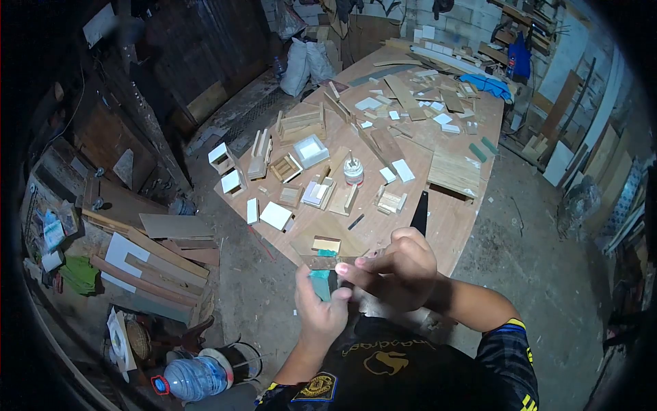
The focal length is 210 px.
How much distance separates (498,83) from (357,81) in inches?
44.65

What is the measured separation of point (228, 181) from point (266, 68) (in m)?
4.079

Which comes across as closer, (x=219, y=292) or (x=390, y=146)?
(x=390, y=146)

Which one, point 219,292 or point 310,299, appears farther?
point 219,292

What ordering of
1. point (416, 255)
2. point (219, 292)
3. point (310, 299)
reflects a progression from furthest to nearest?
1. point (219, 292)
2. point (310, 299)
3. point (416, 255)

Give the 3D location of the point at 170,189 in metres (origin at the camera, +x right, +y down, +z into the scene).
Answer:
(-2.537, -0.340, 2.379)

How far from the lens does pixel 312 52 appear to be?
6.885 ft

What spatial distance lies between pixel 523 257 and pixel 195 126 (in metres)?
4.672

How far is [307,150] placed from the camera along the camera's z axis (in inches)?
38.89

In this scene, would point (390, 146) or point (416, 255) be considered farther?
point (390, 146)

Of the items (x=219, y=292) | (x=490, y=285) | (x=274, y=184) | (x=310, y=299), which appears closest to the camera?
(x=310, y=299)

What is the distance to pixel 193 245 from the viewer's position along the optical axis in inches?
58.76

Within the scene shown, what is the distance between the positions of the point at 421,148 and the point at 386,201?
363 mm

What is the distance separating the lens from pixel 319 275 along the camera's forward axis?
0.700ft

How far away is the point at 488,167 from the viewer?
0.862 m

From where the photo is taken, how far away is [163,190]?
2340mm

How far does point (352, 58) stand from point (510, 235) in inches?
118.29

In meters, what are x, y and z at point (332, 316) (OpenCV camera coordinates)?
(-0.009, 0.130, 0.242)

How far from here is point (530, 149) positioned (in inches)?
64.73

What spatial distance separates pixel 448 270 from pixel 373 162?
0.570 meters

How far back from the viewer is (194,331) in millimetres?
1195

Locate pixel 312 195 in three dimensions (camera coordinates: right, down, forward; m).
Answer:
(-0.113, -0.073, 0.874)

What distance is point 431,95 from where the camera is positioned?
1115 millimetres
